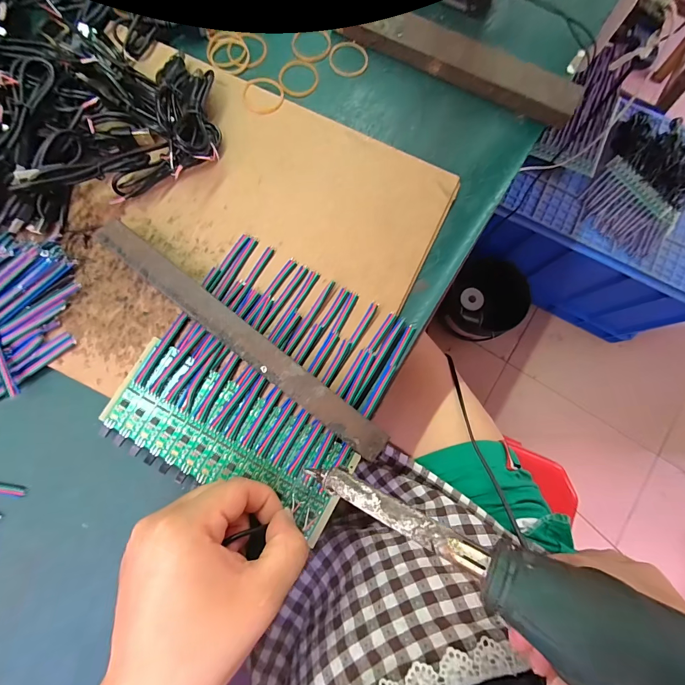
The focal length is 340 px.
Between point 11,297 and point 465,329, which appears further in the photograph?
point 465,329

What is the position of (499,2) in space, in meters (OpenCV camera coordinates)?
(0.135, -0.293, 0.293)

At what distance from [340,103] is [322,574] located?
42.5 centimetres

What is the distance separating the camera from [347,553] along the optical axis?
32.3 cm

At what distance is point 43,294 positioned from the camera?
23.4 centimetres

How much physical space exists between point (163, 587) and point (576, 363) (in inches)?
47.30

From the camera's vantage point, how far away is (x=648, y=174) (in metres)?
0.74

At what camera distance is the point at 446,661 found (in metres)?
0.24

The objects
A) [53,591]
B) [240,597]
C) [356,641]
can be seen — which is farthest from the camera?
[356,641]

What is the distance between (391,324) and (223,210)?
0.15m

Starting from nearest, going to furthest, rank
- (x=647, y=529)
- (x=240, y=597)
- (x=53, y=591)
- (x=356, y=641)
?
(x=240, y=597), (x=53, y=591), (x=356, y=641), (x=647, y=529)

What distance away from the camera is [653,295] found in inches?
30.46

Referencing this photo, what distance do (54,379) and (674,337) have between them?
1.56 m

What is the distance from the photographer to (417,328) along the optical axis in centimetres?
24.7

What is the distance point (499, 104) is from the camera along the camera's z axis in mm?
276

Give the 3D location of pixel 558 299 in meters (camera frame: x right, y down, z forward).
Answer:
(0.615, -0.122, 0.967)

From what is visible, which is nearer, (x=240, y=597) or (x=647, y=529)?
(x=240, y=597)

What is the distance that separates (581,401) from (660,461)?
0.24 m

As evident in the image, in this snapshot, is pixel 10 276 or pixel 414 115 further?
pixel 414 115

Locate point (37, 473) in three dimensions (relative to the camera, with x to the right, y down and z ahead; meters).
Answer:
(-0.205, 0.088, 0.228)

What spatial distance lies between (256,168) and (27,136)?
0.15m

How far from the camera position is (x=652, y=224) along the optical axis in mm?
745

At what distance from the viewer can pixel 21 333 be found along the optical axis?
0.23m
